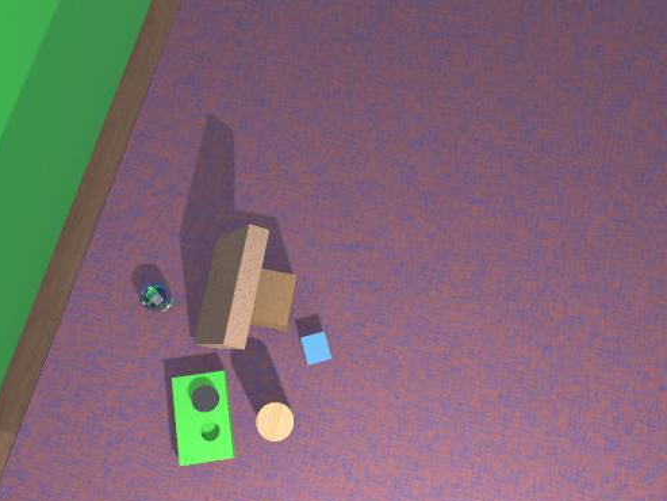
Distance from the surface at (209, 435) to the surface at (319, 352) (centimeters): 15.2 centimetres
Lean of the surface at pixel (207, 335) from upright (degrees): 25 deg
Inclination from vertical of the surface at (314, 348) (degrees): 90 deg
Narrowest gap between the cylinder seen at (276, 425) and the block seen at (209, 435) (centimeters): 3.2 centimetres
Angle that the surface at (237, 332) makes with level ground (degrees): 25 deg
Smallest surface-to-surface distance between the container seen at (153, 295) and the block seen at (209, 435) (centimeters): 7.8 centimetres
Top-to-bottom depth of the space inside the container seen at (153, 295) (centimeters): 1.6 centimetres
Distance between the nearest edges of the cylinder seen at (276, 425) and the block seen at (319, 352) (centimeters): 5.0 centimetres
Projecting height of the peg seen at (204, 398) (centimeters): 1.0 centimetres
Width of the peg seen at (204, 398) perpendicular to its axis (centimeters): 2.9 centimetres
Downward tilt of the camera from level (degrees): 76 deg
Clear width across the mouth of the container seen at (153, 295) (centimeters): 2.7 centimetres
